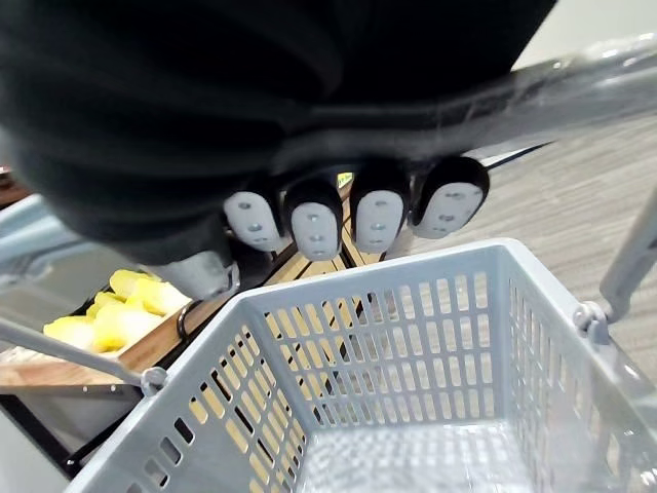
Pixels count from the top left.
- How much distance separates the camera from the point at (466,282)?
A) 281 mm
B) 544 mm
- A)
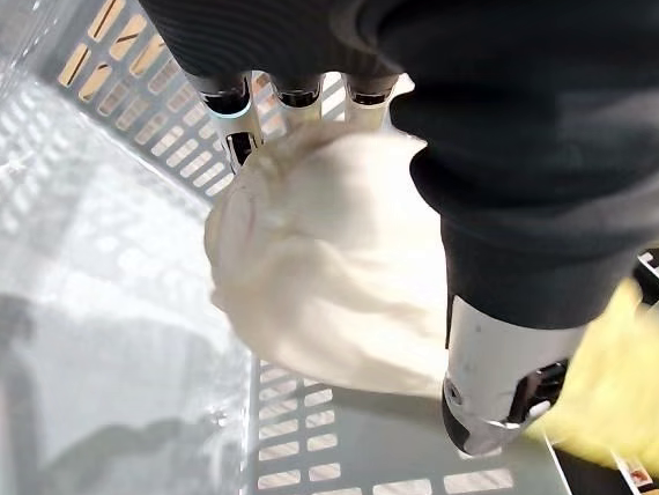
- How much distance separates the camera from the point at (517,318)?
A) 71 mm
B) 46 mm
- A)
